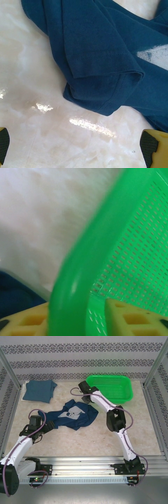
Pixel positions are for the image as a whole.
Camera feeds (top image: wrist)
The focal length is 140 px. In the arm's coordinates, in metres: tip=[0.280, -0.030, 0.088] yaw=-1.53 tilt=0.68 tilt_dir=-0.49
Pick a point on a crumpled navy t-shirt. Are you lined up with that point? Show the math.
Crumpled navy t-shirt: at (103, 52)
Where the gripper would land, going straight down: (49, 121)
Offset right in the picture ≈ 0.043 m
Offset up in the picture ≈ 0.073 m
Picture right, in the arm's axes = (cos(yaw), sin(yaw)) = (cos(-1.53), sin(-1.53)) = (0.041, -0.999)
Picture up, in the arm's axes = (-sin(yaw), cos(yaw)) = (0.999, 0.041)
Move = offset right · picture right + offset up · picture up = 0.043 · (0.041, -0.999) + 0.073 · (0.999, 0.041) = (0.075, -0.040) m
New position = tip + move = (0.280, -0.030) + (0.075, -0.040) = (0.355, -0.070) m
Distance to move = √(0.075² + (-0.040)²) = 0.085 m
Lined up (within 0.02 m)? 0.085 ≥ 0.02, so no
